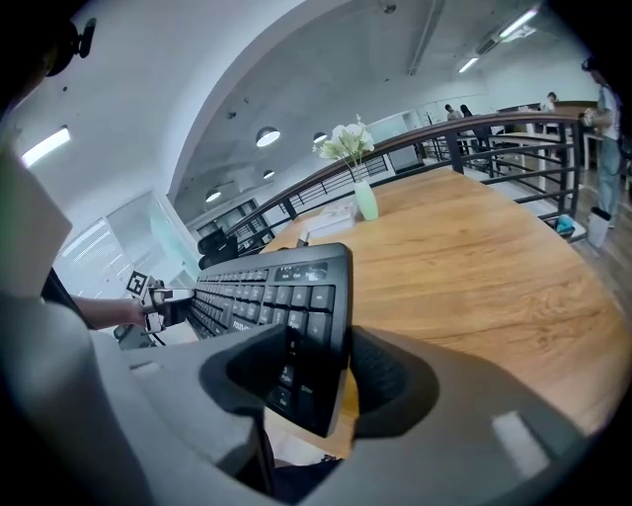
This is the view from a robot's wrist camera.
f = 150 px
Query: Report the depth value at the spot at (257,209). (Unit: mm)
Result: about 1414 millimeters
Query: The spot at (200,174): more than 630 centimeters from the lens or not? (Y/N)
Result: N
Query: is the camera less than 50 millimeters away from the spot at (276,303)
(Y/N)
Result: N
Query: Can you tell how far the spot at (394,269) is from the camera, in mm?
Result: about 258 millimeters
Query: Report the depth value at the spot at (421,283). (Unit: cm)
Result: about 20.7 centimeters
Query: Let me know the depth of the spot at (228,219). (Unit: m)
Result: about 5.576 meters
